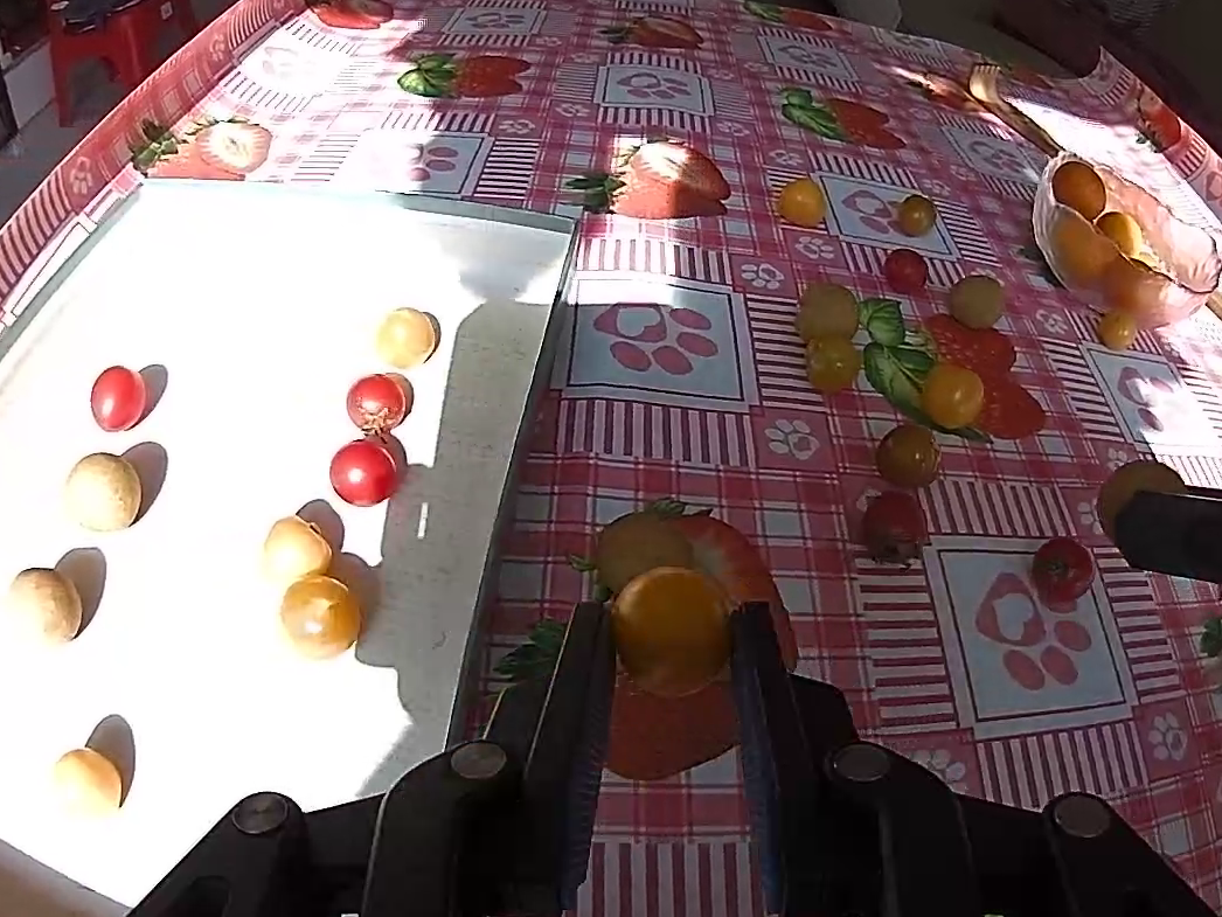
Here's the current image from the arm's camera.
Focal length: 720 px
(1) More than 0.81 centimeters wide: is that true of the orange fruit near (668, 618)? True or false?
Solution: true
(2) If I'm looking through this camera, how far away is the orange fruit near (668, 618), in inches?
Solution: The orange fruit near (668, 618) sits about 4.5 inches away.
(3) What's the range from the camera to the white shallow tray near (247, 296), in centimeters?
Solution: 24.7 centimeters from the camera.
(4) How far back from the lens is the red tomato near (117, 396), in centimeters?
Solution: 18.9 centimeters or so.
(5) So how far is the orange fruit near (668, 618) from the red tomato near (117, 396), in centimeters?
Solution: Just about 20.5 centimeters.
